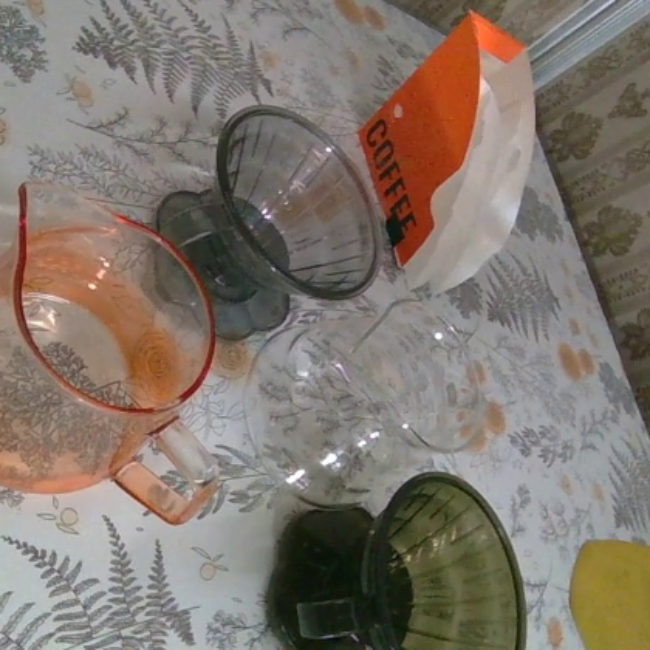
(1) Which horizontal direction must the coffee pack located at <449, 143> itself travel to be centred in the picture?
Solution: Left
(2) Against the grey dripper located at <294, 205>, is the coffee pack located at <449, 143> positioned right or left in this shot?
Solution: Right
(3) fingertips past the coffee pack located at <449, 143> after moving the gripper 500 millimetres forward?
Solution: Yes
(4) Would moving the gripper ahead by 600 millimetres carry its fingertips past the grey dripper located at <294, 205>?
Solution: Yes
